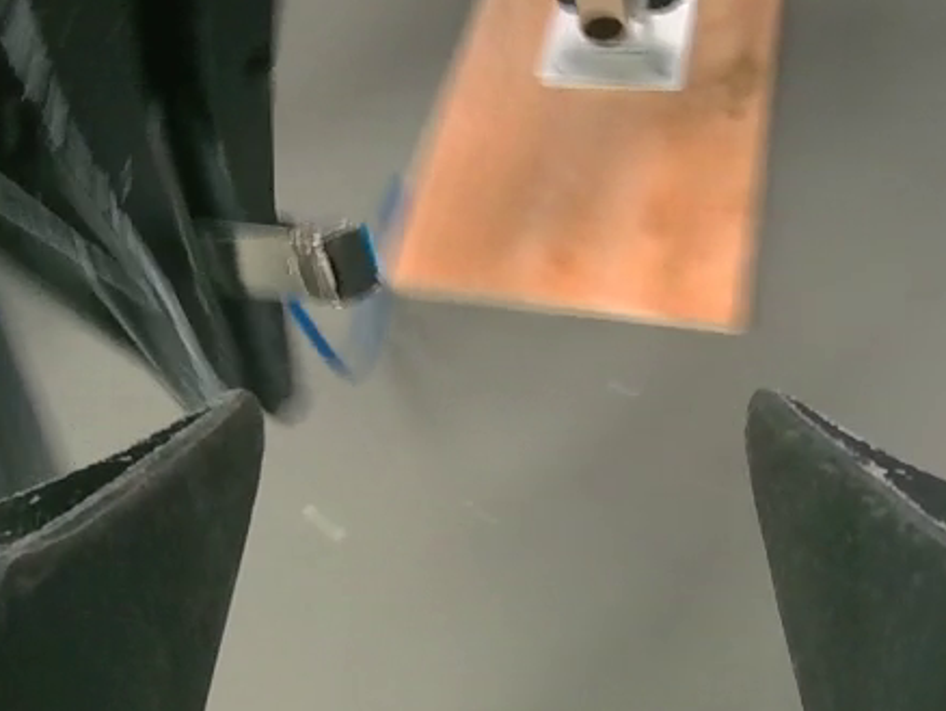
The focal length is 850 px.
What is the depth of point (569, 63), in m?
0.603
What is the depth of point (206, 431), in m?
0.122
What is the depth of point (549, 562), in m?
0.444
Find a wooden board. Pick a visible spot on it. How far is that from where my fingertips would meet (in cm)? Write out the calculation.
Where the fingertips would meet: pixel (503, 414), depth ≈ 14.9 cm
Wooden board: pixel (603, 204), depth ≈ 53.9 cm
Ahead = object depth - fingertip depth = 53.9 - 14.9 = 39.0 cm
Right of the fingertips ≈ 5.4 cm
Down from the fingertips ≈ -8.0 cm
Total distance = sqrt(ahead^2 + right^2 + down^2) = sqrt(39.0^2 + 5.4^2 + (-8.0)^2) = 40.2 cm
